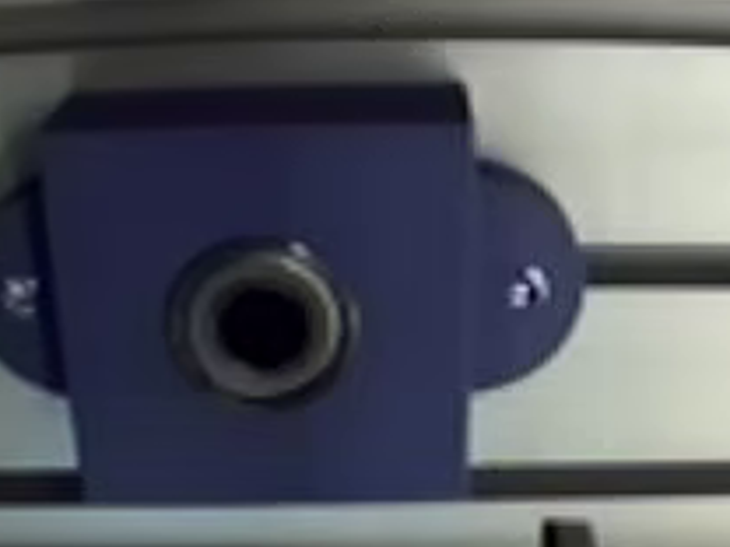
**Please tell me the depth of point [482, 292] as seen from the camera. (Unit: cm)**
Roughly 25.1 cm from the viewpoint.

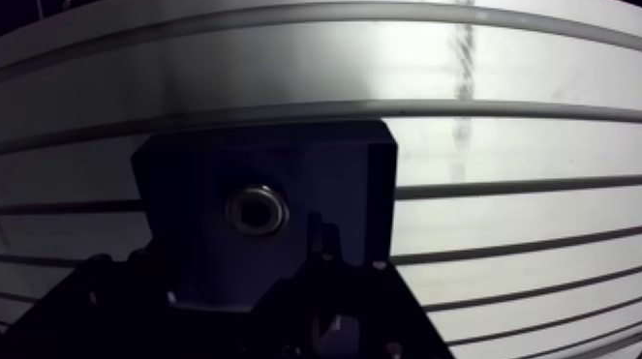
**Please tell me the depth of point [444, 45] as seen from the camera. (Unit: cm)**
Roughly 16.9 cm from the viewpoint.

